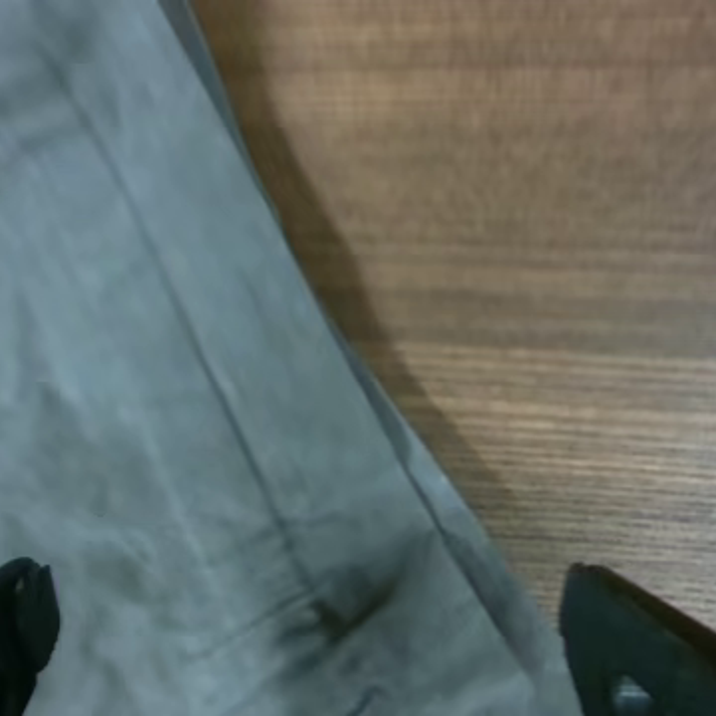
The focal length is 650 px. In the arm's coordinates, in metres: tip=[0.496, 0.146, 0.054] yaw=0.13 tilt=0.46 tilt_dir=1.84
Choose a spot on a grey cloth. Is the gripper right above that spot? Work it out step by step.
Grey cloth: at (16, 358)
Going straight down, the gripper lands at: (326, 505)
Error right in the image ≈ -0.081 m
Error up in the image ≈ 0.035 m
Image right, in the arm's axes = (cos(yaw), sin(yaw)) = (cos(0.13), sin(0.13)) = (0.992, 0.130)
Image up, in the arm's axes = (-sin(yaw), cos(yaw)) = (-0.130, 0.992)
Move = error right × image right + error up × image up = -0.081 × (0.992, 0.130) + 0.035 × (-0.130, 0.992) = (-0.085, 0.024) m
Target = tip + move = (0.496, 0.146) + (-0.085, 0.024) = (0.411, 0.170) m
Length of the move = √((-0.085)² + 0.024²) = 0.088 m
Lined up (within 0.02 m)? 0.088 ≥ 0.02, so no
